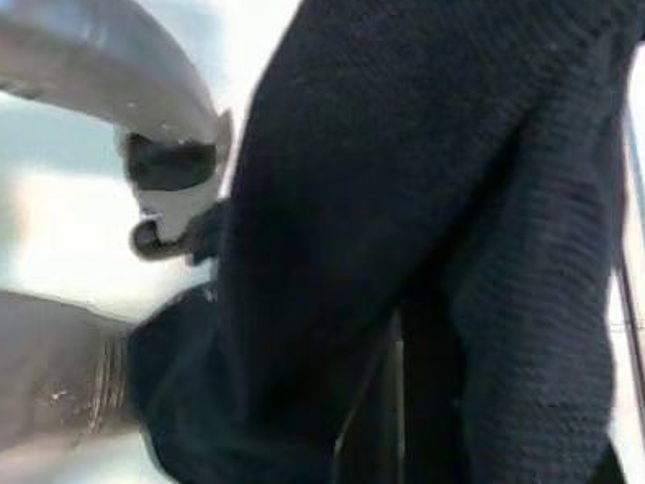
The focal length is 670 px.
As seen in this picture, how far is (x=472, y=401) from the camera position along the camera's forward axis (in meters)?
0.065

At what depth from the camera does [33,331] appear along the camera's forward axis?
37.1 cm

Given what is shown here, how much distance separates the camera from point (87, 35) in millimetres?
413

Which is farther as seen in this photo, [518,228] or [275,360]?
[275,360]

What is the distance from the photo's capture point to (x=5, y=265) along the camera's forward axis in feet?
2.850

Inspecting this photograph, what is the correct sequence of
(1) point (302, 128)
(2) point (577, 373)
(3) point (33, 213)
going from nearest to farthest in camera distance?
(2) point (577, 373) → (1) point (302, 128) → (3) point (33, 213)

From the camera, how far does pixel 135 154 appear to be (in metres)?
0.577

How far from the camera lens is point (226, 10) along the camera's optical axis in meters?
0.936

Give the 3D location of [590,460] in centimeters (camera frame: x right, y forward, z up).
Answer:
(2.5, 6.0, -2.1)

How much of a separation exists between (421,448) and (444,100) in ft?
0.118

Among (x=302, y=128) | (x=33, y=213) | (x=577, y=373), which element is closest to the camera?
(x=577, y=373)

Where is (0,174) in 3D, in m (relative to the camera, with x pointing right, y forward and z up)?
(-0.401, 0.881, 0.086)

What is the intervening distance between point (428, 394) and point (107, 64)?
1.359 feet

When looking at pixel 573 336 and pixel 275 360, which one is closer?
pixel 573 336

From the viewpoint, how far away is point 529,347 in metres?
0.061

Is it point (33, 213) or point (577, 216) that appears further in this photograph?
point (33, 213)

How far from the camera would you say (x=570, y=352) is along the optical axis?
0.061 meters

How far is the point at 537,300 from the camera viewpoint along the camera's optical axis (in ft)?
0.202

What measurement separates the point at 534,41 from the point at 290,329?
65mm

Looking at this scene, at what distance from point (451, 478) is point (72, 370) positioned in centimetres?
36.2

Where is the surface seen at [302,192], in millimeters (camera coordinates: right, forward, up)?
(-3, 94, 7)
